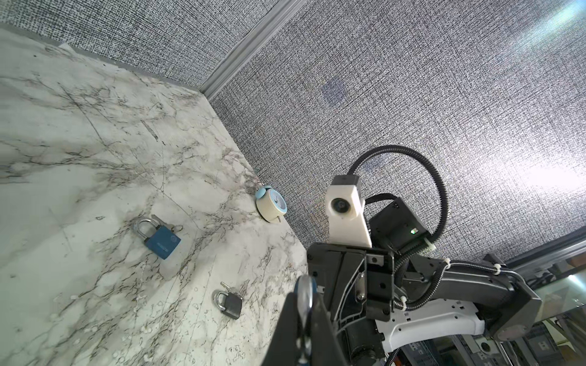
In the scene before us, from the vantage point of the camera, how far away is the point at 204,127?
1.860 feet

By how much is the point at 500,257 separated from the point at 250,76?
3.251ft

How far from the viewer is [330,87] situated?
0.655 m

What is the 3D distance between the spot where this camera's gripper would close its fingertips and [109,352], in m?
0.245

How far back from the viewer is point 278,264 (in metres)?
0.526

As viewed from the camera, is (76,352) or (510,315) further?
(510,315)

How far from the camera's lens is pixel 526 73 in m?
0.555

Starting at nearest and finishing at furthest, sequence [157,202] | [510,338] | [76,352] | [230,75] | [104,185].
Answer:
1. [76,352]
2. [104,185]
3. [157,202]
4. [510,338]
5. [230,75]

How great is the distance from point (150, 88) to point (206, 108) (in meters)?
0.175

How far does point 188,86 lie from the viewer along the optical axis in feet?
2.043

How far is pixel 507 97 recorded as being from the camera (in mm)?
573

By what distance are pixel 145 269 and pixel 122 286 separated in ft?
0.102

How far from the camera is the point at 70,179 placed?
0.832ft

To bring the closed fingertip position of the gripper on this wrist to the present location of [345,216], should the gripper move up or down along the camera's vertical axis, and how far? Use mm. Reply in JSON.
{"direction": "up", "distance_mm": 22}

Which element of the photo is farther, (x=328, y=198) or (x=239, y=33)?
(x=239, y=33)

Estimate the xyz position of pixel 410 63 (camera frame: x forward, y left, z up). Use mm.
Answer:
(602, -319, 340)

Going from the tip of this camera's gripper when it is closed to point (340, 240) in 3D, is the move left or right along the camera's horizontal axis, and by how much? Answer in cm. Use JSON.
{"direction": "right", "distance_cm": 4.9}

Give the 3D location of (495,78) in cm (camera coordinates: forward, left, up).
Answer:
(57.0, -53.7, 28.6)

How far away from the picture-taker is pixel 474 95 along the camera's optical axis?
0.587 metres

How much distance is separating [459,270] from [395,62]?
1.789 ft

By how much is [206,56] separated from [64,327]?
0.649m

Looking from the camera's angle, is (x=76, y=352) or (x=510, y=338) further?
(x=510, y=338)

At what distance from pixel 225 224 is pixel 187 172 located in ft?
0.421

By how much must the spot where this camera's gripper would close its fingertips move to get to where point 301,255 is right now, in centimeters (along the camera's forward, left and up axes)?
(56.1, 0.0, -15.1)

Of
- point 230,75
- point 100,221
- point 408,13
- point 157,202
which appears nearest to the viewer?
point 100,221

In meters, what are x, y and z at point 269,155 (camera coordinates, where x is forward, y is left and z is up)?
(0.738, 0.117, 0.108)

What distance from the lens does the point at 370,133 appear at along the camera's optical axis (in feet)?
2.163
